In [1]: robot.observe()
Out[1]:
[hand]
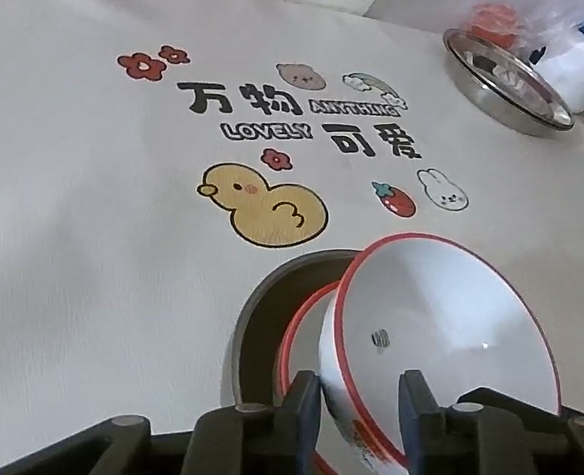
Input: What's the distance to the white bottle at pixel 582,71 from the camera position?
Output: The depth is 614 mm.
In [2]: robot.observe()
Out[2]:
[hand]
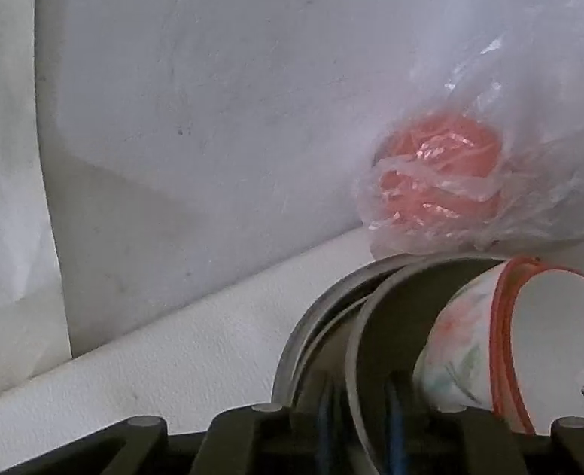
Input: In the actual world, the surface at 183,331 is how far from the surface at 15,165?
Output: 104 mm or so.
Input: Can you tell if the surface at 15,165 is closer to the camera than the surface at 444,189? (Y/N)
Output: Y
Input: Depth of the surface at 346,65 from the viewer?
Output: Maybe 221 mm.
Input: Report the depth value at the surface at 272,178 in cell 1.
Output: I'd say 323 mm.
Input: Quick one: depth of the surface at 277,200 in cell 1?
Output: Looks like 312 mm.
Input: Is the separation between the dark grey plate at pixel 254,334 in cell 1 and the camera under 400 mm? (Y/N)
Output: Y
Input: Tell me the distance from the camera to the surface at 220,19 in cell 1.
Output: Estimated at 434 mm.
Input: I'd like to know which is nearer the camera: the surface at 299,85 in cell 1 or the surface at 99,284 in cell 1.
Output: Pretty sure it's the surface at 99,284 in cell 1.
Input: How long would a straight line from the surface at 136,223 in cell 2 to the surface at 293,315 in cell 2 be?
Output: approx 81 mm
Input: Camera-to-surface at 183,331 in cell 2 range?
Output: 230 mm or so.
